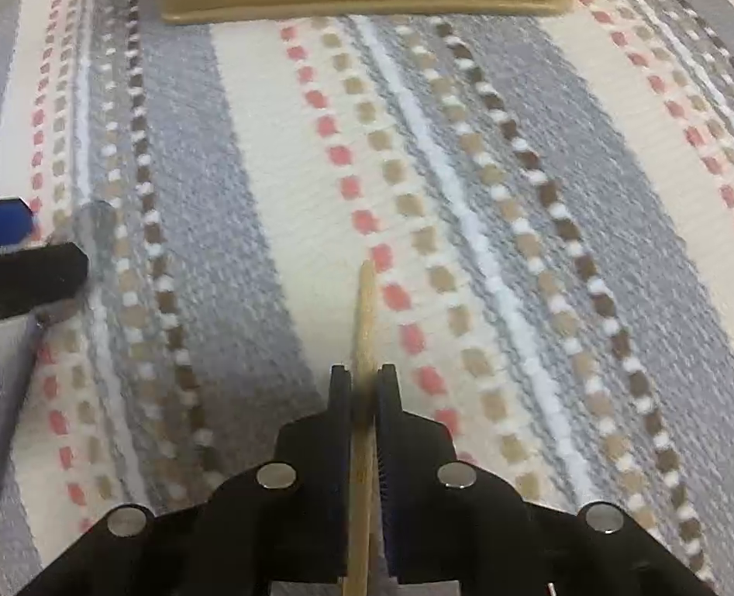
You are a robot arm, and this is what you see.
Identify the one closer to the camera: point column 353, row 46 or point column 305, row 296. point column 305, row 296
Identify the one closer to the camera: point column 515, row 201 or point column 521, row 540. point column 521, row 540
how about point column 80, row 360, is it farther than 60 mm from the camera yes
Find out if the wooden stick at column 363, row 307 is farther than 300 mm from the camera no
